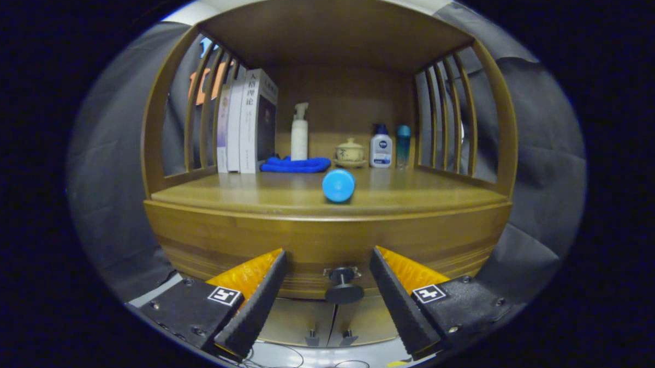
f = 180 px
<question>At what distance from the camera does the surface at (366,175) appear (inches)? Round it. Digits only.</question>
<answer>14</answer>
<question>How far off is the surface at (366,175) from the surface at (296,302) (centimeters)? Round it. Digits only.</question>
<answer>29</answer>
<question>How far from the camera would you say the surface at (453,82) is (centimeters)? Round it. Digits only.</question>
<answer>25</answer>
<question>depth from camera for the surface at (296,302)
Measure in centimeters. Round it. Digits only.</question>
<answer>18</answer>
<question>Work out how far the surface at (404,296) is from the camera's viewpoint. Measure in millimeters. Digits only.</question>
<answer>68</answer>
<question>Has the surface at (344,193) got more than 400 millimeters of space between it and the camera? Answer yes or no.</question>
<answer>No</answer>
